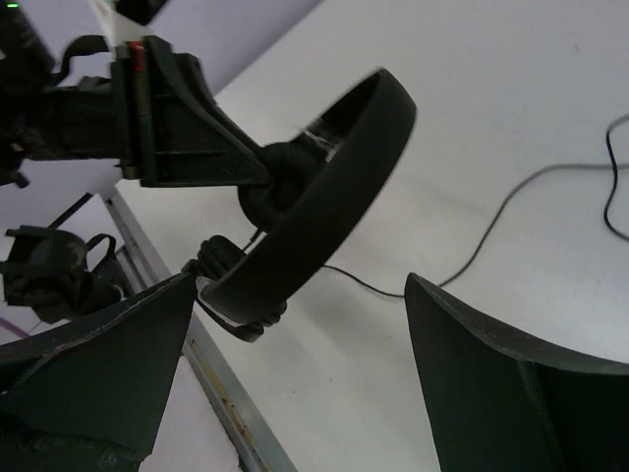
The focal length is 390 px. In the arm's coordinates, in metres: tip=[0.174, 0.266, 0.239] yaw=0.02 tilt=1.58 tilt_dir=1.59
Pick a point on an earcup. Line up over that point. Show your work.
Earcup: at (293, 167)
Where the gripper would land: (411, 427)
Gap right in the image ≈ -0.027 m
Gap up in the image ≈ 0.131 m
Image right, in the arm's axes = (cos(yaw), sin(yaw)) = (cos(0.02), sin(0.02)) = (1.000, 0.020)
Image up, in the arm's axes = (-sin(yaw), cos(yaw)) = (-0.020, 1.000)
Move = gap right * image right + gap up * image up = -0.027 * (1.000, 0.020) + 0.131 * (-0.020, 1.000) = (-0.030, 0.130) m
New position = tip + move = (0.174, 0.266) + (-0.030, 0.130) = (0.144, 0.396) m
Distance to move = sqrt((-0.030)^2 + 0.130^2) = 0.133 m
Already lined up (within 0.02 m)? 0.133 >= 0.02, so no
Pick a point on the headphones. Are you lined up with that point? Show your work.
Headphones: at (328, 172)
Where the gripper would land: (411, 427)
Gap right in the image ≈ 0.021 m, after correcting for the viewing angle (in raw pixels, the point is left of the landing spot)
Gap up in the image ≈ 0.035 m
Image right, in the arm's axes = (cos(yaw), sin(yaw)) = (cos(0.02), sin(0.02)) = (1.000, 0.020)
Image up, in the arm's axes = (-sin(yaw), cos(yaw)) = (-0.020, 1.000)
Move = gap right * image right + gap up * image up = 0.021 * (1.000, 0.020) + 0.035 * (-0.020, 1.000) = (0.020, 0.035) m
New position = tip + move = (0.174, 0.266) + (0.020, 0.035) = (0.194, 0.301) m
Distance to move = sqrt(0.020^2 + 0.035^2) = 0.040 m
Lined up (within 0.02 m)? 0.040 >= 0.02, so no
